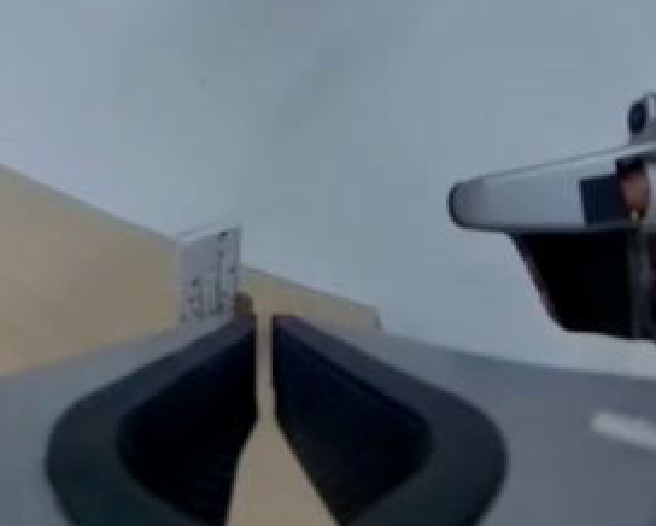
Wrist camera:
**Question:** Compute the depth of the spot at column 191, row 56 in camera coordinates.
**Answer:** 44.6 centimeters.

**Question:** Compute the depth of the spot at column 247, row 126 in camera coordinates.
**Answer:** 47.8 centimeters.

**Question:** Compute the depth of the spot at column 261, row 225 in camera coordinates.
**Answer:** 53.0 centimeters.

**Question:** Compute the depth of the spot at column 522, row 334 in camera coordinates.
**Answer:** 55.0 centimeters.

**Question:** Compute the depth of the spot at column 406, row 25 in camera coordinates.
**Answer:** 40.9 centimeters.

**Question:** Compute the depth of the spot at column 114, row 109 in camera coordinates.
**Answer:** 48.9 centimeters.

